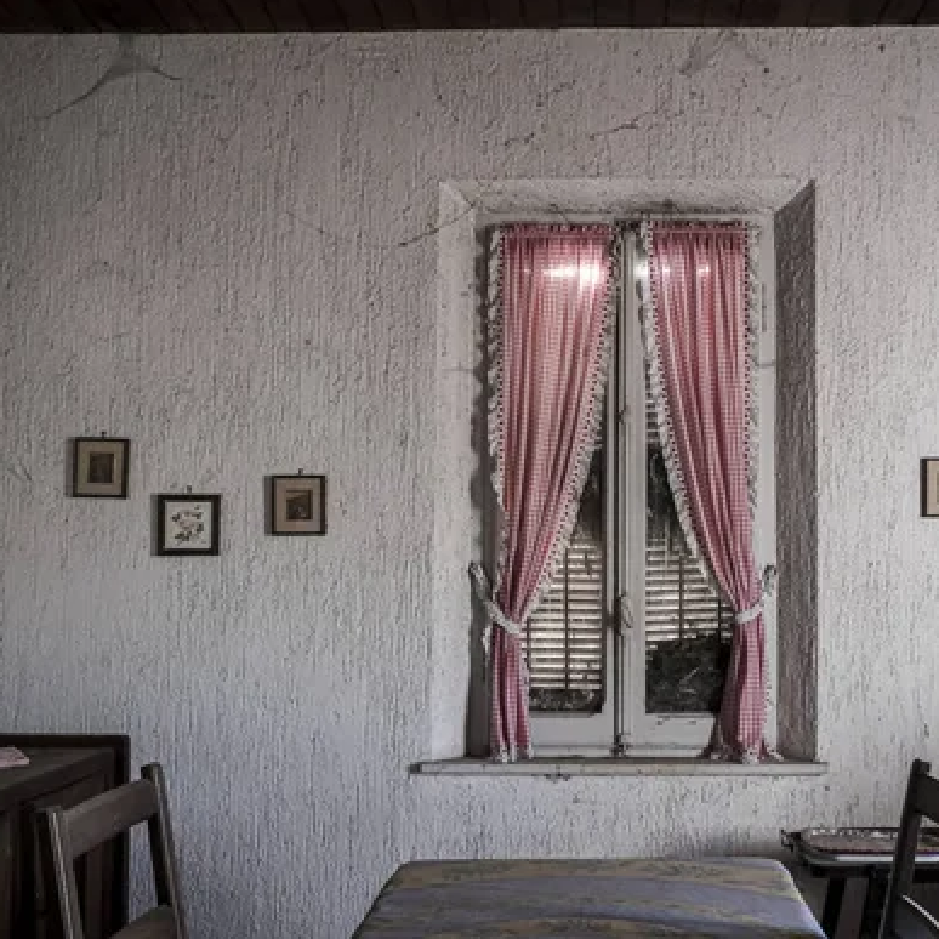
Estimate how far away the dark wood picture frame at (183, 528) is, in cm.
380.3
